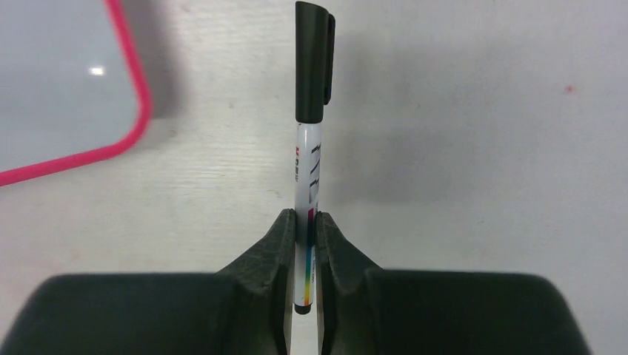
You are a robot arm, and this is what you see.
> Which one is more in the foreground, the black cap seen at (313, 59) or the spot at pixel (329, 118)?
The black cap seen at (313, 59)
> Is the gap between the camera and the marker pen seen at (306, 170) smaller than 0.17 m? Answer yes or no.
Yes
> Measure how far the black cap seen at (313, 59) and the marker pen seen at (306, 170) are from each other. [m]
0.042 m
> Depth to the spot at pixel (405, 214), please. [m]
0.199 m
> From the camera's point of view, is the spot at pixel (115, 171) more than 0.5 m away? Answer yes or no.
No
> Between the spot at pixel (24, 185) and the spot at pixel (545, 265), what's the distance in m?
0.337 m
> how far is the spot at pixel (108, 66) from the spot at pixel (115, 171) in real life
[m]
0.060 m
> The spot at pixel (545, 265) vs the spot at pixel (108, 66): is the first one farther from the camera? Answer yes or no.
Yes
